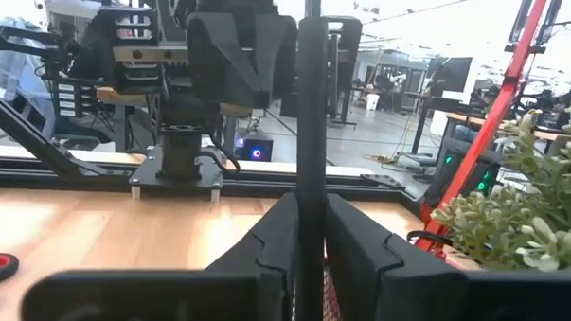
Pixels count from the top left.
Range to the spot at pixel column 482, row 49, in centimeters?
386.0 cm

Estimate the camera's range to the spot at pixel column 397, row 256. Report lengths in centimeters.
6.4 cm

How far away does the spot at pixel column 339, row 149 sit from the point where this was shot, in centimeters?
400.2 cm

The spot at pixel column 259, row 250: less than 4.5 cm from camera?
no

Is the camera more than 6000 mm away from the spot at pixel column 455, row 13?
no

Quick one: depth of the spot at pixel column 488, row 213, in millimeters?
153 mm

